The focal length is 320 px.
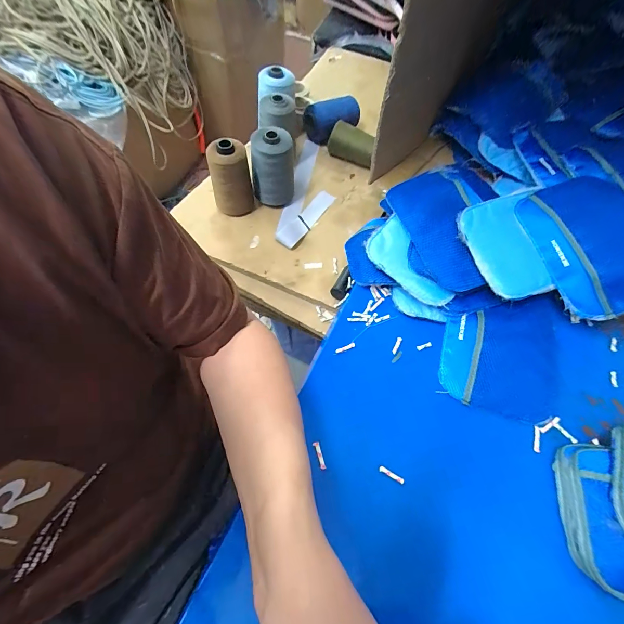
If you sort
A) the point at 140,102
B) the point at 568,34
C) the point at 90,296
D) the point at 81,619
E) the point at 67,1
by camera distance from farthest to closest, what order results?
the point at 140,102, the point at 67,1, the point at 568,34, the point at 81,619, the point at 90,296

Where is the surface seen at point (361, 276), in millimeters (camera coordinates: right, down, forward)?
(74, -53, 474)

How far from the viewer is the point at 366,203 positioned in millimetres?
600

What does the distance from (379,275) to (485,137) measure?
349mm

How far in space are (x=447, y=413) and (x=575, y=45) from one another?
2.109ft

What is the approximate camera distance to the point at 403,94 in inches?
17.84

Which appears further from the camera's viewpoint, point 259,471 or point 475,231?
point 475,231

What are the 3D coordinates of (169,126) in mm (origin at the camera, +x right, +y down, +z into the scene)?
(-548, -711, 1226)

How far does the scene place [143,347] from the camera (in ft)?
0.87

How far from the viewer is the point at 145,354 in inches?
10.74

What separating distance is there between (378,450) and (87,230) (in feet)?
1.19

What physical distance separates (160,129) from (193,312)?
127.4cm

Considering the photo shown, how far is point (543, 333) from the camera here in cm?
44.5

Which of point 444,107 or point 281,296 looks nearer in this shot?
point 281,296

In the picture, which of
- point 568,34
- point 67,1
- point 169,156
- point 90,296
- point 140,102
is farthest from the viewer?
point 169,156

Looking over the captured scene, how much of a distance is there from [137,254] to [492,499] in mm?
444

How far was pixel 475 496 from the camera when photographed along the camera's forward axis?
374 mm

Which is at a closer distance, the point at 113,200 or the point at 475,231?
the point at 113,200

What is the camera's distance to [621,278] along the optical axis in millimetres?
421

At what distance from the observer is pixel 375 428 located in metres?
0.40

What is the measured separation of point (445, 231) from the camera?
17.95 inches

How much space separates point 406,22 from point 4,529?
24.09 inches

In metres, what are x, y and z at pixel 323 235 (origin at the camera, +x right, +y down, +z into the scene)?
(0.019, -0.132, 0.552)
